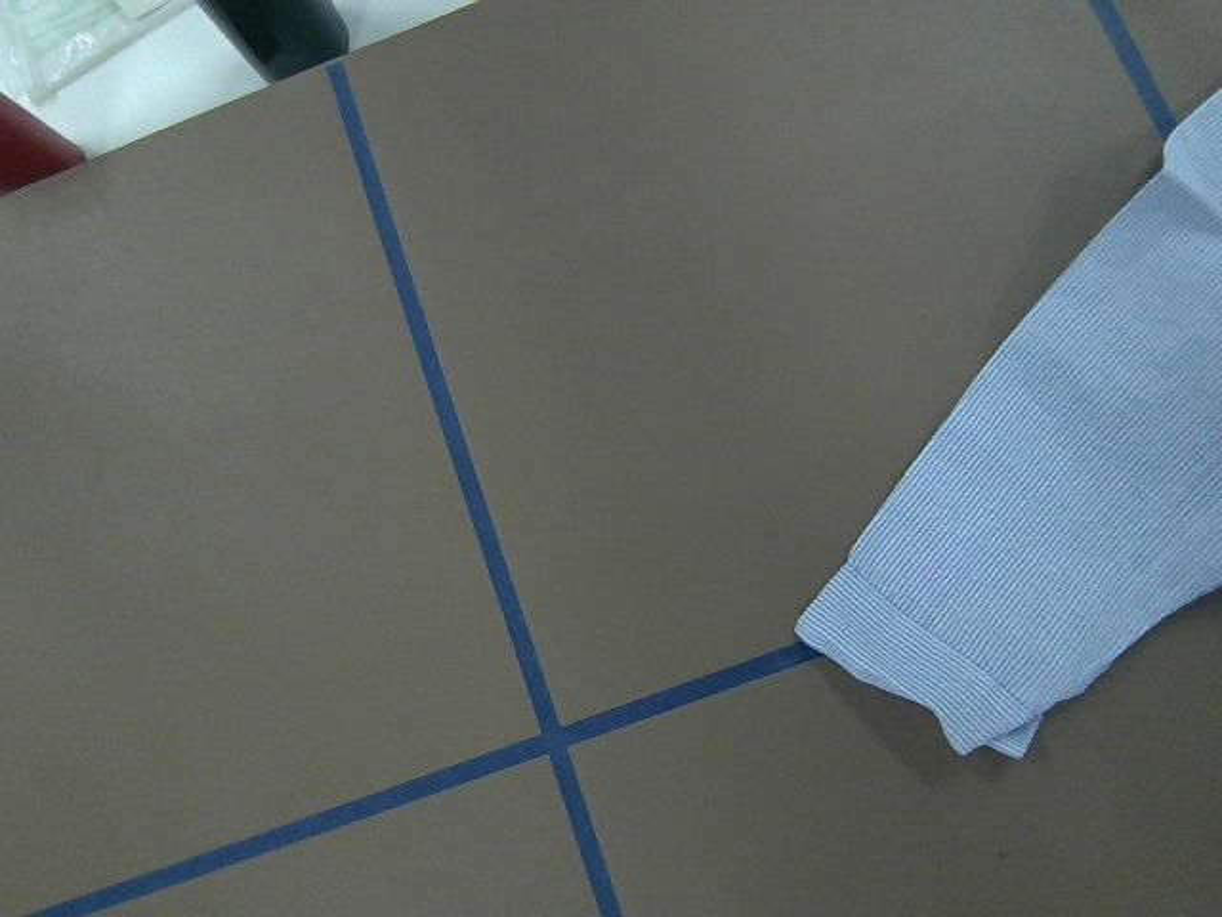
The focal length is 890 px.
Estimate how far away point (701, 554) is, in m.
0.445
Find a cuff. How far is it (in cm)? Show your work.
Pixel: (854, 625)
Edges: (818, 597), (1020, 754)
Span in the image = √((1020 − 818)² + (754 − 597)²) = 256 px
Real span ≈ 11.3 cm
Distance = focal length × real span ÷ span in the image = 890 × 11.3 ÷ 256 = 39.3 cm
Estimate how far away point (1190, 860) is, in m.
0.399
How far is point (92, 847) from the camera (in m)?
0.458
